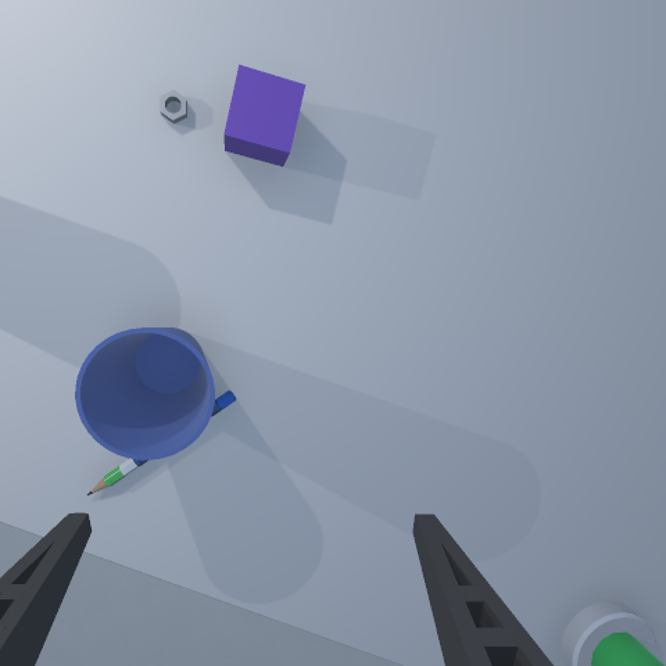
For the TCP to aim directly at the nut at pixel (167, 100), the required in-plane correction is 8.7 centimetres left and 10.2 centimetres up.
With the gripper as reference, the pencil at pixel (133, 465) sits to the left.
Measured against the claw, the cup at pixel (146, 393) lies left.
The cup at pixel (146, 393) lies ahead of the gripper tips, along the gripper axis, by 25.0 centimetres.
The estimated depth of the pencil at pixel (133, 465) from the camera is 39.8 centimetres.
